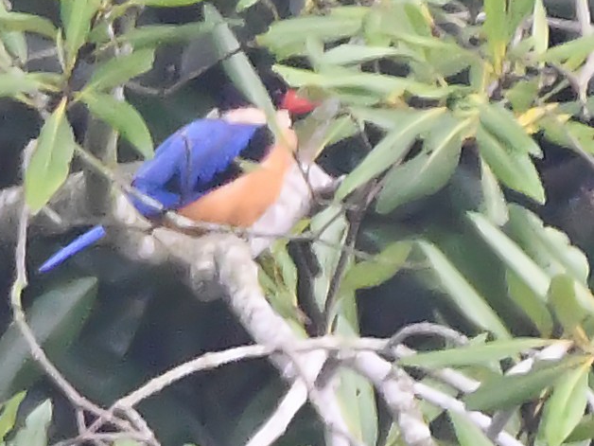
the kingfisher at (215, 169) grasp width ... 0.10 meters
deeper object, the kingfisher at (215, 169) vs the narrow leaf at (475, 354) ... the kingfisher
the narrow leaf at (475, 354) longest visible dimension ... 0.09 meters
